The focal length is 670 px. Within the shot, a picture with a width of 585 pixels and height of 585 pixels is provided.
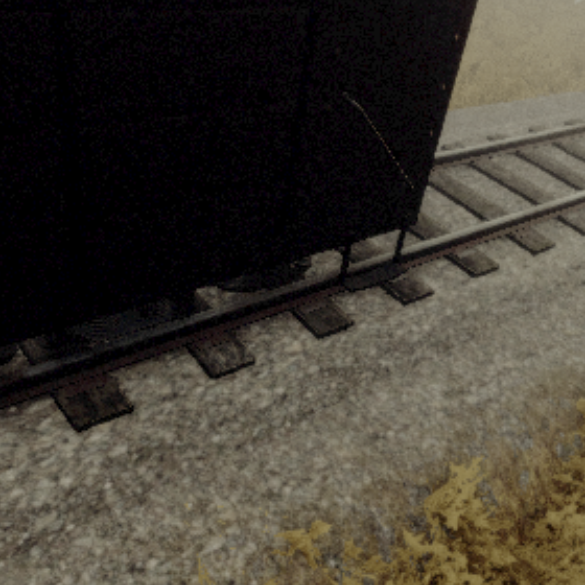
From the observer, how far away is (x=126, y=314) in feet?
16.0

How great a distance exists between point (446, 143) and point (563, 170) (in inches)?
67.7

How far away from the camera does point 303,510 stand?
14.9ft

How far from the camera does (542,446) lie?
5497 mm

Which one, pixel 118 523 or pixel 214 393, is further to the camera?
pixel 214 393

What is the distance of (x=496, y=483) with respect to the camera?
515cm

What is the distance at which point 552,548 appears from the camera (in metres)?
4.93

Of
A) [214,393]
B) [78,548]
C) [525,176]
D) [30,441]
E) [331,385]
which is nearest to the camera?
[78,548]

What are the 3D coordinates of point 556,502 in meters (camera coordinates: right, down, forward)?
(2.22, 1.76, 5.40)

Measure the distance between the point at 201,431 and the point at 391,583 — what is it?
167 cm

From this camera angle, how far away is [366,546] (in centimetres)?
451

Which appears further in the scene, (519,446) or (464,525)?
(519,446)

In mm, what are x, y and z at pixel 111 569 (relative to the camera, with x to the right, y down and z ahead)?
(-1055, 1646, 4061)

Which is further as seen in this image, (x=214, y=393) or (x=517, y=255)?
(x=517, y=255)

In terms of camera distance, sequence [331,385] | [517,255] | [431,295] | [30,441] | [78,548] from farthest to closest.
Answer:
1. [517,255]
2. [431,295]
3. [331,385]
4. [30,441]
5. [78,548]

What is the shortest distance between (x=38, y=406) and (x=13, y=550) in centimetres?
103

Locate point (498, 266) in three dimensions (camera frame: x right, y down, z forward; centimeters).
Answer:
(222, -27, 700)

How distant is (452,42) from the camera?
432cm

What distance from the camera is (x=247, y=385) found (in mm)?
5215

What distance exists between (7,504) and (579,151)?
30.0 ft

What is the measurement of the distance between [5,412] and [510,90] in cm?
1102

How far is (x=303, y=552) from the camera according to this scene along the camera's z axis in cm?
432

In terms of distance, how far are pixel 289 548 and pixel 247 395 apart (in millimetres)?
1225
